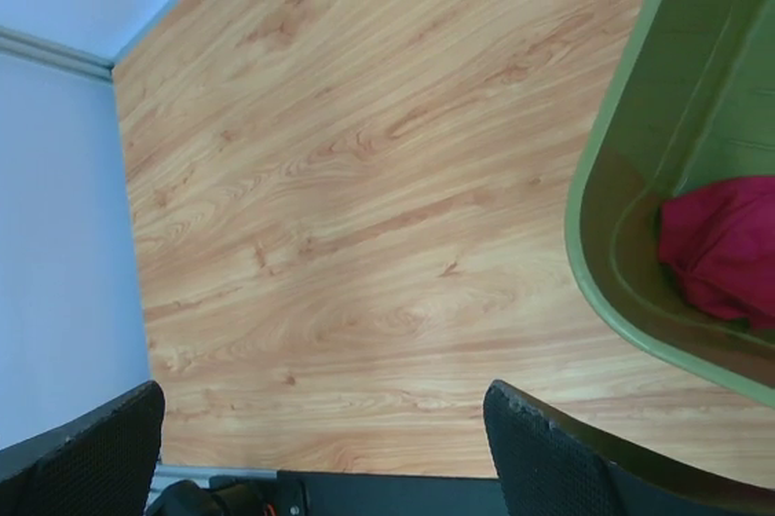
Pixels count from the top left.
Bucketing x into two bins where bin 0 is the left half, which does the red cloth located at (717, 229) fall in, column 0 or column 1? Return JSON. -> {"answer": "column 1"}
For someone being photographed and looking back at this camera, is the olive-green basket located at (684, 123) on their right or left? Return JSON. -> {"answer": "left"}
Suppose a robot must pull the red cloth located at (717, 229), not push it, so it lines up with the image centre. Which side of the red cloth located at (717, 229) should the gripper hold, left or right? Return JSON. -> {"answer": "left"}
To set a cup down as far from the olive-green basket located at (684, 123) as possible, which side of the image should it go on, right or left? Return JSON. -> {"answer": "left"}
